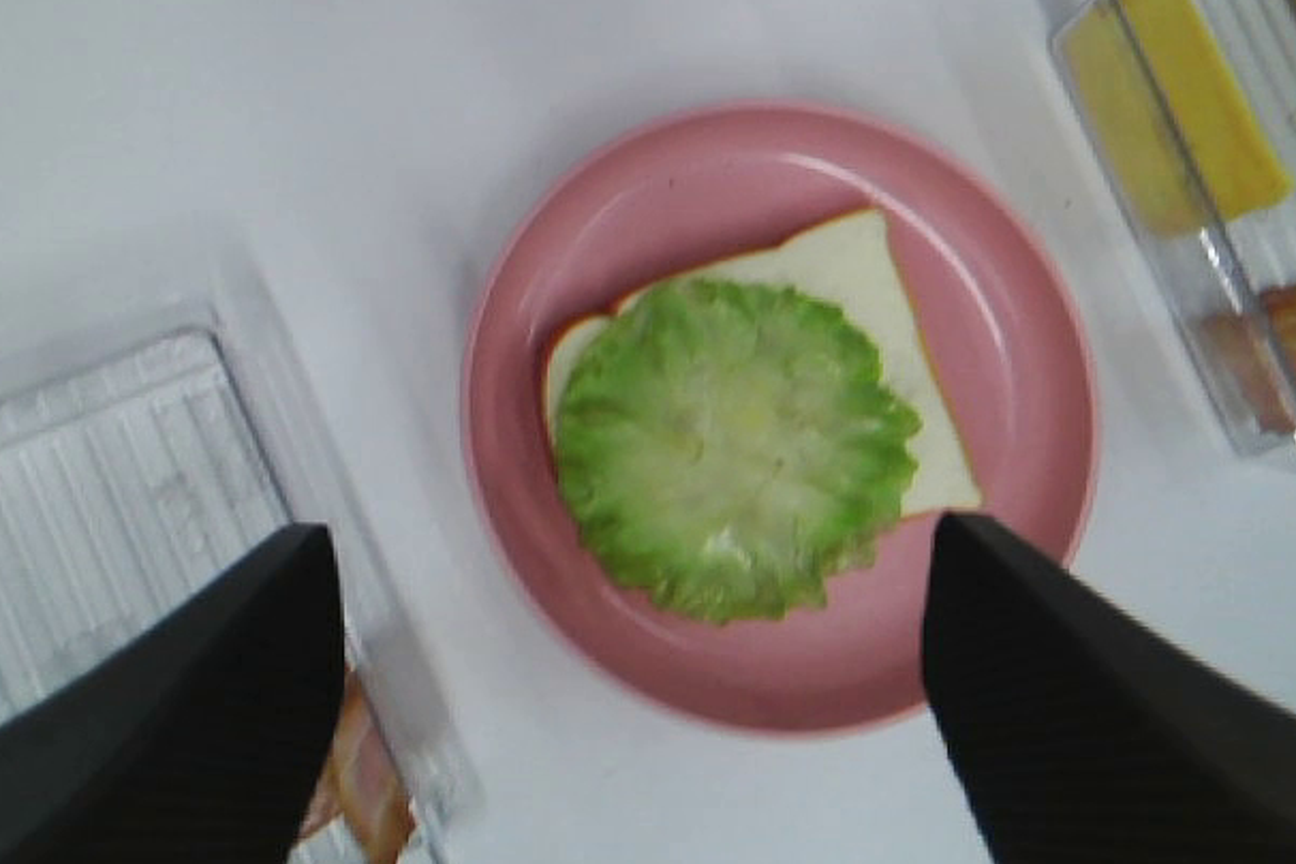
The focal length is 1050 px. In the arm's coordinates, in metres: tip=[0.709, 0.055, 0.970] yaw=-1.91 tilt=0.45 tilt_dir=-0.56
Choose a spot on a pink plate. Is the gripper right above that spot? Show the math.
Pink plate: pixel (704, 187)
Going straight down, the gripper lands at: (543, 463)
Gap right in the picture ≈ 0.055 m
Gap up in the picture ≈ 0.095 m
Picture right, in the arm's axes = (cos(yaw), sin(yaw)) = (cos(-1.91), sin(-1.91)) = (-0.333, -0.943)
Picture up, in the arm's axes = (-sin(yaw), cos(yaw)) = (0.943, -0.333)
Move = gap right × picture right + gap up × picture up = 0.055 × (-0.333, -0.943) + 0.095 × (0.943, -0.333) = (0.071, -0.083) m
New position = tip + move = (0.709, 0.055) + (0.071, -0.083) = (0.780, -0.028) m
Length of the move = √(0.071² + (-0.083)²) = 0.109 m
Lined up (within 0.02 m)? 0.109 ≥ 0.02, so no
